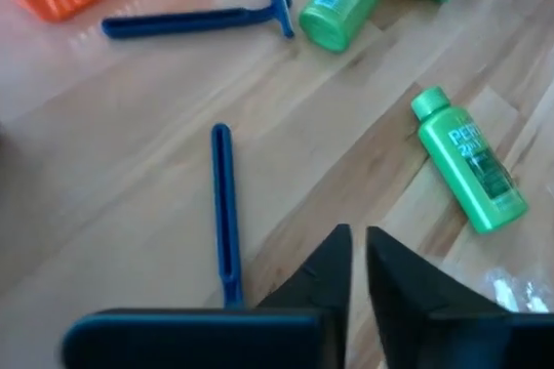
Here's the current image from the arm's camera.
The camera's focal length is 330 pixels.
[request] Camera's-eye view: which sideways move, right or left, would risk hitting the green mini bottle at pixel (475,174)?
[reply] Right.
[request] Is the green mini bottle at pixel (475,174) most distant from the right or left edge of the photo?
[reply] Left.
